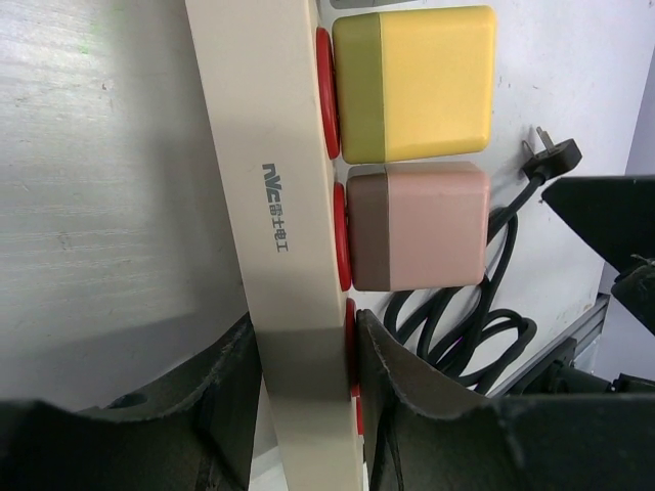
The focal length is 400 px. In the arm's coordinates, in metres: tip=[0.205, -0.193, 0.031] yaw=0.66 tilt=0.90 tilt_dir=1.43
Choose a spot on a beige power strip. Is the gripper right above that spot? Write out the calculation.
Beige power strip: at (256, 45)
Where the gripper would land: (273, 295)
Error right in the picture ≈ -0.031 m
Error up in the picture ≈ 0.084 m
Picture right, in the arm's axes = (cos(yaw), sin(yaw)) = (cos(0.66), sin(0.66)) = (0.790, 0.613)
Picture up, in the arm's axes = (-sin(yaw), cos(yaw)) = (-0.613, 0.790)
Move = error right × picture right + error up × picture up = -0.031 × (0.790, 0.613) + 0.084 × (-0.613, 0.790) = (-0.076, 0.047) m
Target = tip + move = (0.205, -0.193) + (-0.076, 0.047) = (0.129, -0.146) m
Length of the move = √((-0.076)² + 0.047²) = 0.089 m
Lined up (within 0.02 m)? 0.089 ≥ 0.02, so no
